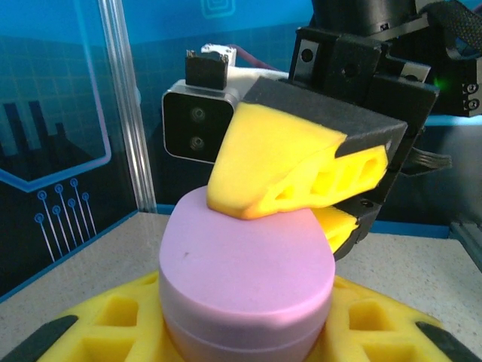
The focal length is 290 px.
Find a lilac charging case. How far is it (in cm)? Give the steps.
Pixel: (246, 286)
Opposite edges: (160, 274), (334, 274)
Size in the image = 334 - 160 = 174 px
Physical size: about 3.6 cm
Depth = focal length * physical size / size in the image = 290 * 3.6 / 174 = 6.0 cm
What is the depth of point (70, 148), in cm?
60.6
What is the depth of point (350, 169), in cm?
9.1
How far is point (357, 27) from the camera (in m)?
0.169
